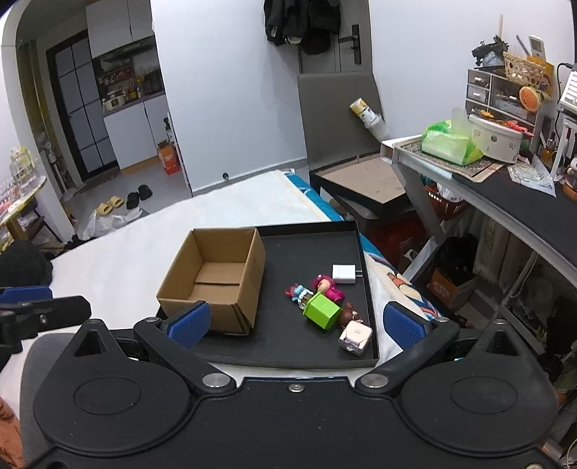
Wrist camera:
Measure the width of the green cube from the image.
About 6.0 cm.
Range to the black tray seen at column 283, row 339?
About 45.8 cm.
Looking at this photo, is the green cube or the cardboard box seen at column 453, row 295 farther from where the picture was taken?
The cardboard box.
